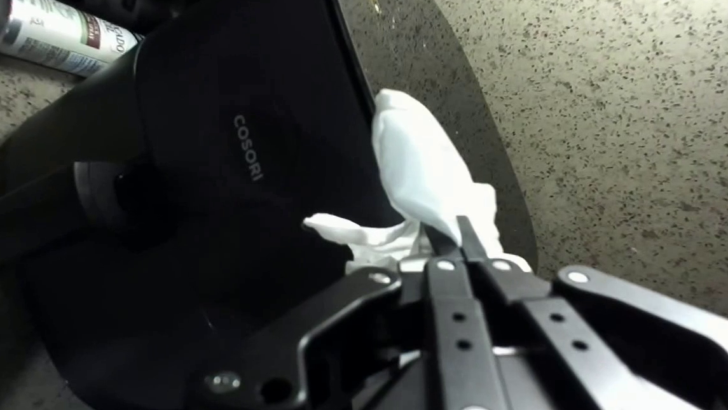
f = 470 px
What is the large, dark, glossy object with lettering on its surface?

A black COSORI air fryer

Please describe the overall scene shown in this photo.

A dark gripper holds a crumpled white tissue beside a large black kitchen appliance bearing the COSORI name. The appliance rests on a pale, speckled countertop, and a cylindrical can with a printed label lies partly in view at the upper left.

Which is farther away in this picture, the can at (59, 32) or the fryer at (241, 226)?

My answer is the can.

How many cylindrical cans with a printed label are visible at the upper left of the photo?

There is one such can visible.

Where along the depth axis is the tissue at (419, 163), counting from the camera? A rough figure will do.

It's about 153 mm away.

